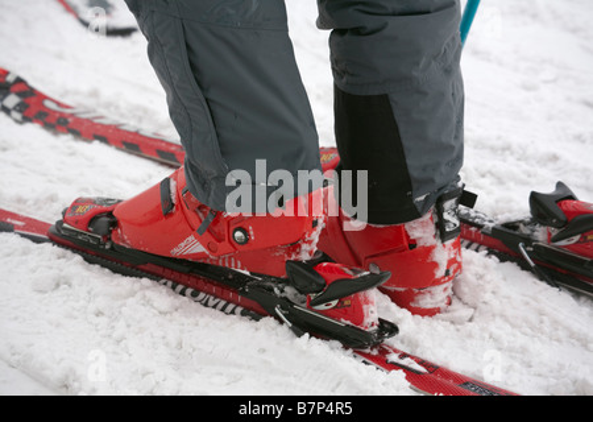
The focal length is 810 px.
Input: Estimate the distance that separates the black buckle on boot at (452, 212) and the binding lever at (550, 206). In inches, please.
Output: Looks like 7 inches.
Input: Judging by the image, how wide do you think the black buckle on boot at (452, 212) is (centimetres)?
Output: My estimate is 3 centimetres.
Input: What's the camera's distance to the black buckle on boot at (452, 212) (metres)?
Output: Estimated at 1.09 metres.
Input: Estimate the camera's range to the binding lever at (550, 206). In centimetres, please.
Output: 116 centimetres.
